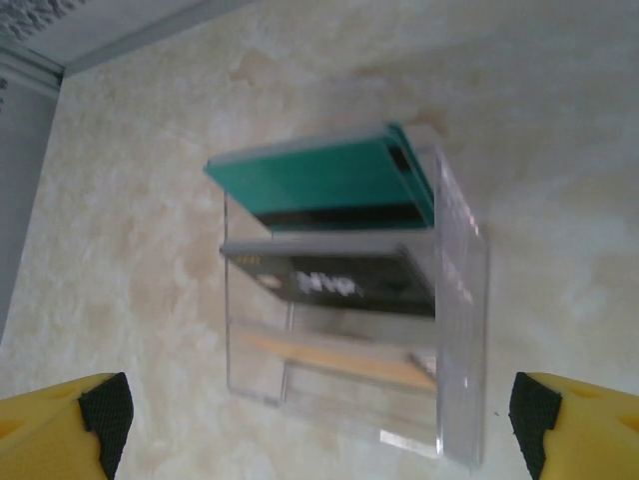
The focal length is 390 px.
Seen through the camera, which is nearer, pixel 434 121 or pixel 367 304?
pixel 367 304

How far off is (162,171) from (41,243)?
0.237 meters

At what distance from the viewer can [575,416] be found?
0.235ft

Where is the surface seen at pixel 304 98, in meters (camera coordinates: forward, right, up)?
(0.253, -0.010, 0.094)

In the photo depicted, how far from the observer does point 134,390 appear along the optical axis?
1.001 ft

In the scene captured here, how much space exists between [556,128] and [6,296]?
0.640m

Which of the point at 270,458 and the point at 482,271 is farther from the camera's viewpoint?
the point at 270,458

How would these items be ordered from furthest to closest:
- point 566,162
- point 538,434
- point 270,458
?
point 270,458 > point 566,162 > point 538,434

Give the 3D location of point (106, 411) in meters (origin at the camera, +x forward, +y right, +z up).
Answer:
(0.084, -0.046, -0.036)

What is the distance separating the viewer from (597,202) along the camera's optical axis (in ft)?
0.500

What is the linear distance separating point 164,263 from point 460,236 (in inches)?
9.49

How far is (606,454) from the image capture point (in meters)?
0.064

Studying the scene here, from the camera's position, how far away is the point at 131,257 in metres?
0.340

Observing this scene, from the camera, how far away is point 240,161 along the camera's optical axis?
0.156 meters

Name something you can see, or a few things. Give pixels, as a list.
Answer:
- clear stand (459, 300)

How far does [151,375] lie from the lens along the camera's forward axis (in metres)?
0.296

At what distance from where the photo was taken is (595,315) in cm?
14.7

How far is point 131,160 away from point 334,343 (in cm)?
31.1
